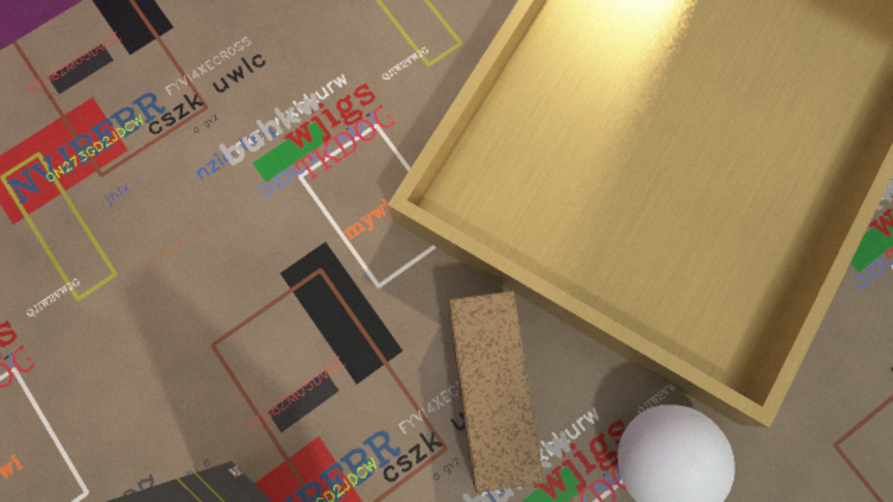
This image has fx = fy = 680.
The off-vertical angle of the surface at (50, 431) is 90 degrees.
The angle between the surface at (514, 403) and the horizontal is 0 degrees.
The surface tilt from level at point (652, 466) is 40 degrees.
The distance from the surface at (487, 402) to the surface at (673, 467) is 7.0 centimetres.
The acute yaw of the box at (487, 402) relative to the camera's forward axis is 8 degrees.
